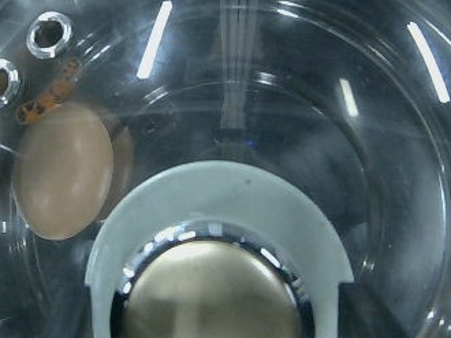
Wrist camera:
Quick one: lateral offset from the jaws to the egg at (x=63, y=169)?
left: 0.055 m
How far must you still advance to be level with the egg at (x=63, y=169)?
0.107 m
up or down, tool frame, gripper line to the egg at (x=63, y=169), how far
up: 0.011 m
